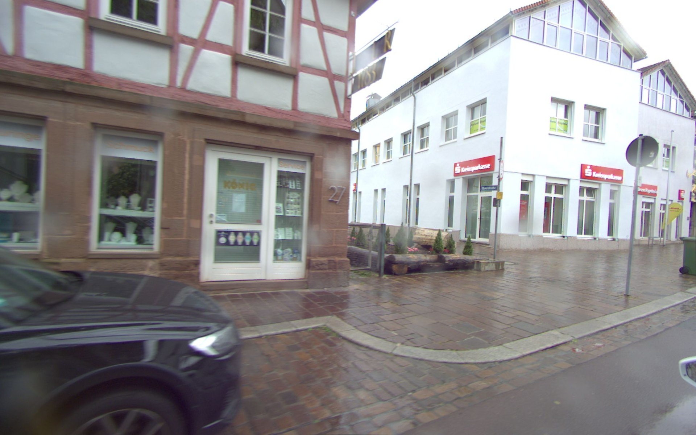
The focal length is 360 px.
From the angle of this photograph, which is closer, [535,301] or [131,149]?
[131,149]

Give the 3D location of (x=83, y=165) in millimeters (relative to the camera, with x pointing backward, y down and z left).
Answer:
(-4949, -733, 3705)

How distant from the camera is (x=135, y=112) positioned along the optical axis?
519 centimetres

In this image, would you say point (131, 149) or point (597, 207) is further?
point (597, 207)

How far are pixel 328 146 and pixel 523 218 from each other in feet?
42.2

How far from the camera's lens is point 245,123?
5.95m

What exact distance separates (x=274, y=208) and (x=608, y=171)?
18189 millimetres

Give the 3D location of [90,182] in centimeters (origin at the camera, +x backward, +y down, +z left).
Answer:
(-512, -52, 374)

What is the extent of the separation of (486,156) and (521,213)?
3003mm

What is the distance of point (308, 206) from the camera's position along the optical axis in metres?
6.50

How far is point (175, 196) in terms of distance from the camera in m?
5.47

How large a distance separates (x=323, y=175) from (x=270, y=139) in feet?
3.67

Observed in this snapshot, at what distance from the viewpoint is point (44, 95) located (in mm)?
4713

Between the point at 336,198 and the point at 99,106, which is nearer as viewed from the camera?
the point at 99,106

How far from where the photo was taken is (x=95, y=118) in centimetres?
497

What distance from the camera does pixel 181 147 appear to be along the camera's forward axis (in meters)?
5.49

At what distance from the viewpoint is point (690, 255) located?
1042 cm

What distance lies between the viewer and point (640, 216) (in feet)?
79.7

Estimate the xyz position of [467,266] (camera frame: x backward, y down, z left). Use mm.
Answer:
(-9563, 1205, -3143)

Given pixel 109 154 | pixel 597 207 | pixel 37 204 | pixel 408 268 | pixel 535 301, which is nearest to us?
pixel 37 204

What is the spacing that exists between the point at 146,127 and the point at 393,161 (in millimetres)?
20740

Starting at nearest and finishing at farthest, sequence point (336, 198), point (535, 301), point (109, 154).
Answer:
point (109, 154)
point (336, 198)
point (535, 301)

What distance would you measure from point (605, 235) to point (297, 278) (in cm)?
1839
